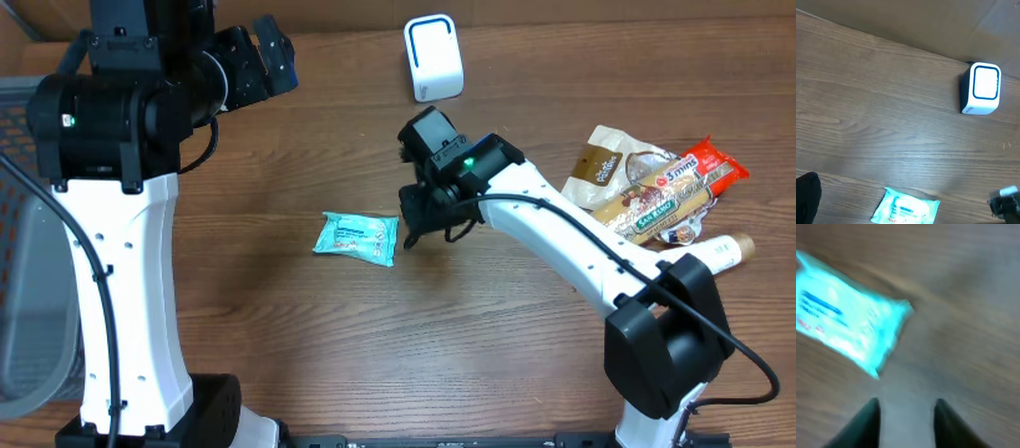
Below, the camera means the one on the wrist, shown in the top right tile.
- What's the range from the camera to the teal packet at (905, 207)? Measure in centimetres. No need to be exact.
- roughly 46cm
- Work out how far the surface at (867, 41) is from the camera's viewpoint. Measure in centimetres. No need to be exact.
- roughly 57cm
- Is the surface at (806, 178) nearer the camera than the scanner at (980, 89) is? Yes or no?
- yes
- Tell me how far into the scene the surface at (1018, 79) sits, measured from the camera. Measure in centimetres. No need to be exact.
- roughly 63cm
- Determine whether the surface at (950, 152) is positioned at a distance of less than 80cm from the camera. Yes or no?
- yes
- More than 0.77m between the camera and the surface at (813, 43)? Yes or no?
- no
